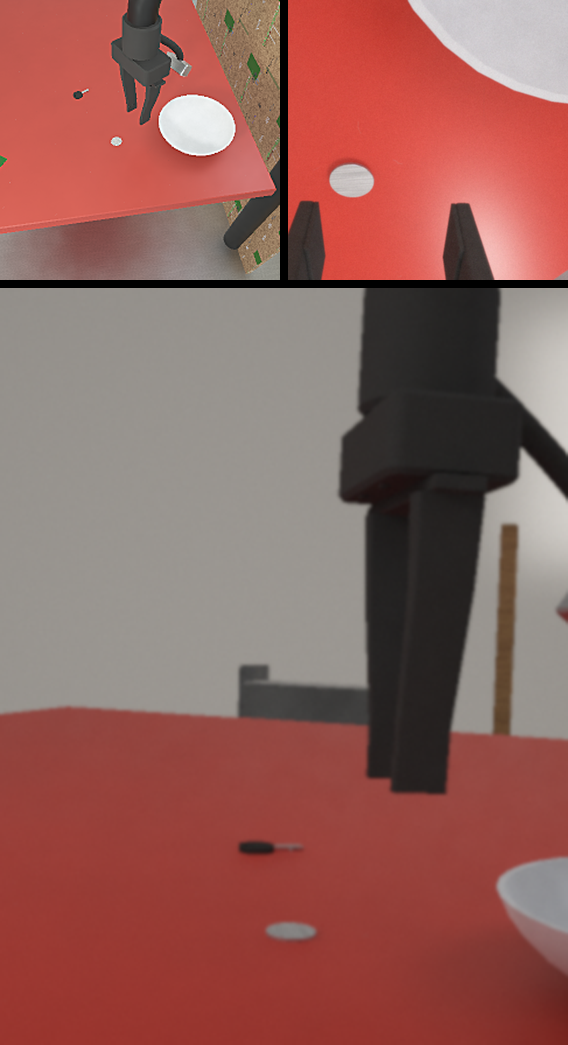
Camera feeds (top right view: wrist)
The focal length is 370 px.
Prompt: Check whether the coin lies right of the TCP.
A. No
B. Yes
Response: A.

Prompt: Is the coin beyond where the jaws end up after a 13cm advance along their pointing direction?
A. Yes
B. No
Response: B.

